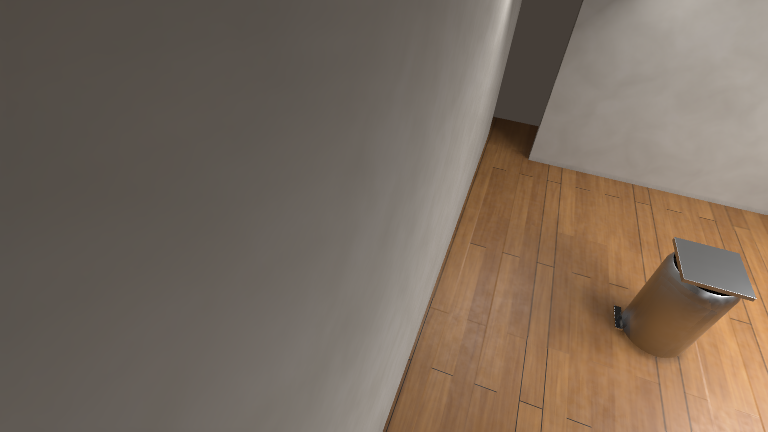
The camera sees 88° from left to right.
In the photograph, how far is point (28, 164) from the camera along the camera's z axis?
192 mm

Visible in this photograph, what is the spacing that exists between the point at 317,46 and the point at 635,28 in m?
3.84

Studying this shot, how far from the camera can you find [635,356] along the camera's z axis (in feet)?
8.89

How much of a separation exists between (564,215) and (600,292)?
0.88m

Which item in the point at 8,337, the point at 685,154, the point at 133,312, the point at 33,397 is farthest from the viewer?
the point at 685,154

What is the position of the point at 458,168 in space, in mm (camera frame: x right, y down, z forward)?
(430, -274, 2310)

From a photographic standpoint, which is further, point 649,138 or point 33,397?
point 649,138

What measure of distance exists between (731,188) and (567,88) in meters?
1.84

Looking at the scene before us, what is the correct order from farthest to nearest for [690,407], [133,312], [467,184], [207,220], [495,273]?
[467,184]
[495,273]
[690,407]
[207,220]
[133,312]

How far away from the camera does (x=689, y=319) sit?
94.86 inches

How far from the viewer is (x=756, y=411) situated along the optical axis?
2471 millimetres

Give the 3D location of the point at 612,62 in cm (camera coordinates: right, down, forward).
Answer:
(200.5, -134.7, 351.2)

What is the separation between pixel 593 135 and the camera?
3.97 meters

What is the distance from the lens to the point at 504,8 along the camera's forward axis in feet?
7.55

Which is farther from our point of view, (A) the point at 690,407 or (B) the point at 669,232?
(B) the point at 669,232

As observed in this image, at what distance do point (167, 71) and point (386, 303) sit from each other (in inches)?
42.25

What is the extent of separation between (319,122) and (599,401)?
9.037 ft

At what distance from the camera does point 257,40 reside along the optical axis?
326 millimetres

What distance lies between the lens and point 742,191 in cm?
380.3

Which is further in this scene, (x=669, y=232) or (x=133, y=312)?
(x=669, y=232)

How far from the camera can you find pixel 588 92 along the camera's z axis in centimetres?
373.6

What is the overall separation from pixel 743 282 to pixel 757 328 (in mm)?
1030

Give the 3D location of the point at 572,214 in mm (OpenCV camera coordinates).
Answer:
(1766, -14, 3751)
